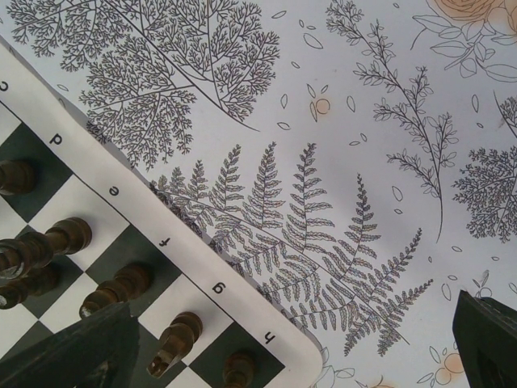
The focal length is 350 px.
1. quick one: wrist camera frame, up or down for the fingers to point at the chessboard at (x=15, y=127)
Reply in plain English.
Pointing the TCP at the chessboard means moving it in the image up.
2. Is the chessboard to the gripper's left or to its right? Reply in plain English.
In the photo, the chessboard is found to the left of the gripper.
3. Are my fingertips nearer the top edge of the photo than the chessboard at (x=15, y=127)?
No.
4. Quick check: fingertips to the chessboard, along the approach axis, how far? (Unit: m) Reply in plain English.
Along the gripper's pointing direction, the chessboard lies ahead of the fingertips by 0.097 m.
